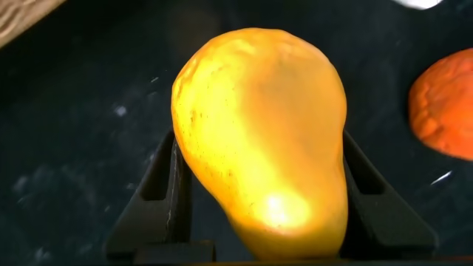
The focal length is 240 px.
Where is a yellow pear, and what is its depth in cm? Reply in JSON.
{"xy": [262, 140], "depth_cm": 6.1}
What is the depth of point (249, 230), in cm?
6.3
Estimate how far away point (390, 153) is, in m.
0.191
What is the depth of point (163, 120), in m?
0.159
